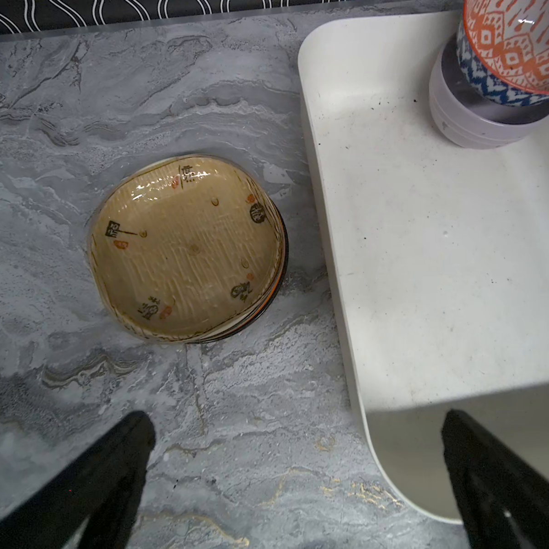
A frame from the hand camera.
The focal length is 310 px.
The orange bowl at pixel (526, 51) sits 33.7 centimetres from the gripper's fingertips.
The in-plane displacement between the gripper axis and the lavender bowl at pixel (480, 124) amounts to 16.0 centimetres to the right and 6.5 centimetres up.
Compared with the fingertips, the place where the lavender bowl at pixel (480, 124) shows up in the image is higher.
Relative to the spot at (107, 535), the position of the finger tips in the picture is higher.
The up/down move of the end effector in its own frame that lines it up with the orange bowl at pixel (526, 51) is 11.7 centimetres up.
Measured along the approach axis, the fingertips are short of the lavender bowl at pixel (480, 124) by 22.1 centimetres.
